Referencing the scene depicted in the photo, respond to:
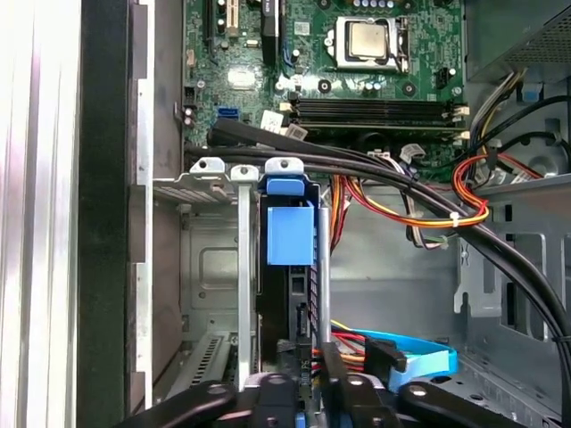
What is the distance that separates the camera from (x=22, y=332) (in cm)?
30.2

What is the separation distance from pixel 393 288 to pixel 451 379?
0.089 m

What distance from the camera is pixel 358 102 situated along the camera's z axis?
299 millimetres

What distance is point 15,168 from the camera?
0.305 m

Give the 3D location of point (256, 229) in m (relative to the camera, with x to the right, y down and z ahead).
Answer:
(-0.014, 0.005, 0.164)

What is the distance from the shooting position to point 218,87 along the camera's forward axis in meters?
0.299

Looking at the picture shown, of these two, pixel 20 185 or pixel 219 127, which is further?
pixel 20 185

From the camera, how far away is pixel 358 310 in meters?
0.317

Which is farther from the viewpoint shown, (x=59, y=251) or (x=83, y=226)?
(x=59, y=251)

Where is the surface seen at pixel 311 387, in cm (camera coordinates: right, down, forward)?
(1.2, 7.5, 15.6)

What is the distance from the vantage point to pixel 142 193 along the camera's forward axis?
0.475 ft

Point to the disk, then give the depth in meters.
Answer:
[290, 268], 0.162 meters

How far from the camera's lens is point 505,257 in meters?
0.215

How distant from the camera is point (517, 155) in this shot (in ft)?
1.063

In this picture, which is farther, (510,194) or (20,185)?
(20,185)

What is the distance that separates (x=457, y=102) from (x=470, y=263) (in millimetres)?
145

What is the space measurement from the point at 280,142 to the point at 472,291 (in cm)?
18.1

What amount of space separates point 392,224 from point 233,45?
8.29 inches
